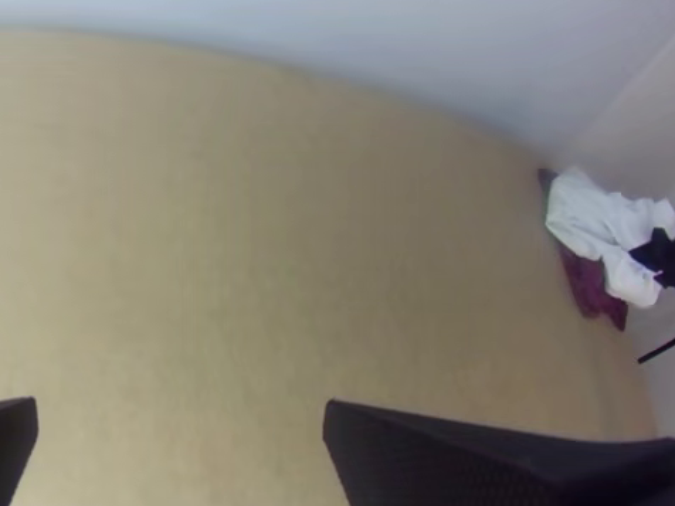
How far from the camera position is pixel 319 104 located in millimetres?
553

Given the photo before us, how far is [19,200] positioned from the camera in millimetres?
283

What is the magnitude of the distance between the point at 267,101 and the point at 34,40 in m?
0.247

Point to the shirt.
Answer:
[599,223]

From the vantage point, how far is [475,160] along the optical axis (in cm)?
71.2

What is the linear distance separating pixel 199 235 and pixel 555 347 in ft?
1.533

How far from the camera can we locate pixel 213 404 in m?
0.291

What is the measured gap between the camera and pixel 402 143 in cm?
60.5

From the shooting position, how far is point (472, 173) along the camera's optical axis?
0.679 m

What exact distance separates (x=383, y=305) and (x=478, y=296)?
152 millimetres

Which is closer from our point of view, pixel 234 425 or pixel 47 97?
pixel 234 425

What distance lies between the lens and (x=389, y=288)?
44.3cm

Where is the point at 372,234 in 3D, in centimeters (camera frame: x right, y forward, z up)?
(3.4, 47.0, 1.8)

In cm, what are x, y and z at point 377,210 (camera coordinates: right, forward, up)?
(4.2, 49.7, 4.3)

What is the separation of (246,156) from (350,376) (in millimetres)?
212

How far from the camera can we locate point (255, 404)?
0.308m

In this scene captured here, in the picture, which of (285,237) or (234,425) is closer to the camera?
(234,425)

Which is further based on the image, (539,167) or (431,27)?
(539,167)
